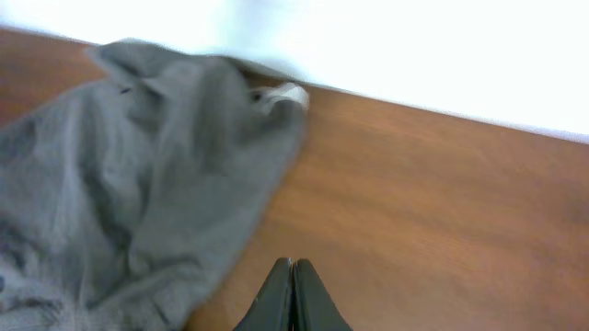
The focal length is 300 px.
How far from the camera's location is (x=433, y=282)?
0.248m

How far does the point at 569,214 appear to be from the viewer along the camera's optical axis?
0.243 meters

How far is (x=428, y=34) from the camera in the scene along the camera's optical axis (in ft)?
0.689

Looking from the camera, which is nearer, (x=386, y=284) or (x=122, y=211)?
(x=386, y=284)

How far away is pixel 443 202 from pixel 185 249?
9.85 inches

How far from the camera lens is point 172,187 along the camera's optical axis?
0.320 meters

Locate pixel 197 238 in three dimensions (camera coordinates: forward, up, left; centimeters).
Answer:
(30.1, -7.5, 9.5)

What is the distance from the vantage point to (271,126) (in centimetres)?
29.7

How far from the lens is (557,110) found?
9.35 inches

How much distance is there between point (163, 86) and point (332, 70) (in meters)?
0.188

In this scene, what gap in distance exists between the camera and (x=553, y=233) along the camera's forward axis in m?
0.242

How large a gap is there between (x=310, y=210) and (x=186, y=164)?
14.0 cm

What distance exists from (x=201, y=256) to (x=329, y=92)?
21.4 cm

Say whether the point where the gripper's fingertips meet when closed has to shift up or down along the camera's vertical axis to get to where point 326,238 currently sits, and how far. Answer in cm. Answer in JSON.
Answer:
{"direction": "down", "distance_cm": 3.4}

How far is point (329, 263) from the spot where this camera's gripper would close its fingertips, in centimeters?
18.6

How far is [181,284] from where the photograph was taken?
0.290 m

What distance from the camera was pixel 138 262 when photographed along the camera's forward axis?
1.002ft

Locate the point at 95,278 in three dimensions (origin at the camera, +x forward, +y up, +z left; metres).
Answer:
(0.309, -0.119, 0.206)

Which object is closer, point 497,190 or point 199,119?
point 497,190

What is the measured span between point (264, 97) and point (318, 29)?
8.9cm

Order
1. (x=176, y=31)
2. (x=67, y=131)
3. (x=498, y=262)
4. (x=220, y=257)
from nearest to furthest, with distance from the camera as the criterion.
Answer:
(x=498, y=262) < (x=220, y=257) < (x=176, y=31) < (x=67, y=131)

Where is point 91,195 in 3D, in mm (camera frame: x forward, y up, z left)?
(338, -35, 228)

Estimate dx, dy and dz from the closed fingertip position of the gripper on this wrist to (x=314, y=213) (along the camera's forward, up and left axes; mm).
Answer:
(191, -12, -22)

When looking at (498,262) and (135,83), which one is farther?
(135,83)

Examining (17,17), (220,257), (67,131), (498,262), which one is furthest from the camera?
(17,17)

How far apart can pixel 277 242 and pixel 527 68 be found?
9.50 inches

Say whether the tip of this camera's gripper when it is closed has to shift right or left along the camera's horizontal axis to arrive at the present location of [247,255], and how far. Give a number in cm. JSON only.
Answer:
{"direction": "left", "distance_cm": 4.3}
